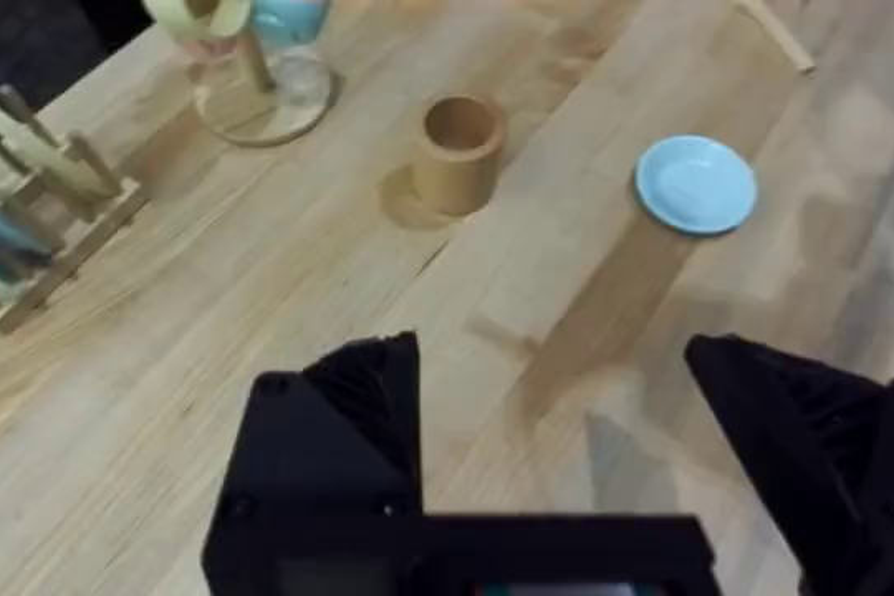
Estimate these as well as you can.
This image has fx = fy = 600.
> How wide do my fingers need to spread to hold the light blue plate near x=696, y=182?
About 8.0 centimetres across.
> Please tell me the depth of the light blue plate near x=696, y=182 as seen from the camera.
The light blue plate near x=696, y=182 sits about 41.5 centimetres away.
